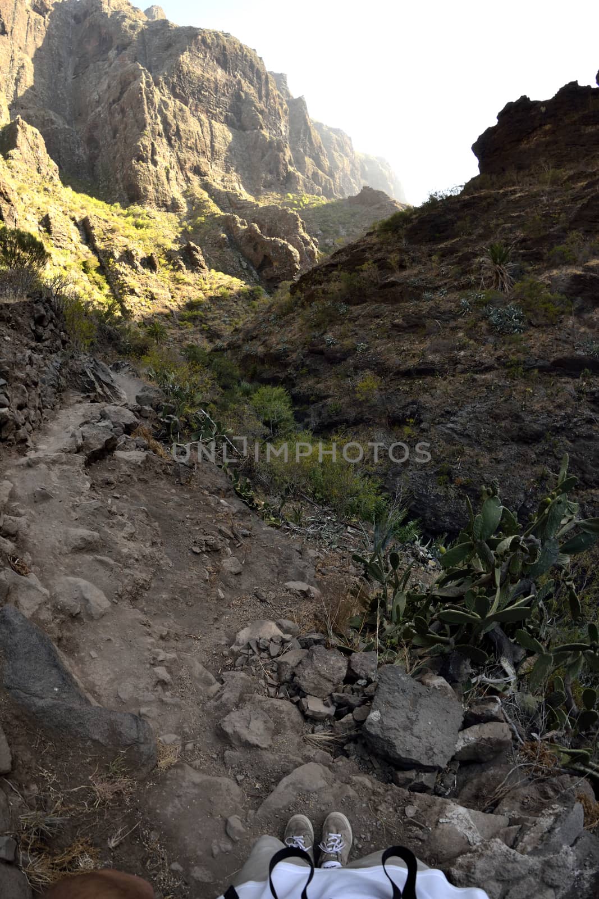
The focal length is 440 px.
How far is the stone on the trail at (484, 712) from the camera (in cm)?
262.7
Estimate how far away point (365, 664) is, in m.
2.992
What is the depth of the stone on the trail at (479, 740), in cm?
246.3
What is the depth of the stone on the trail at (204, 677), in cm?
310.7
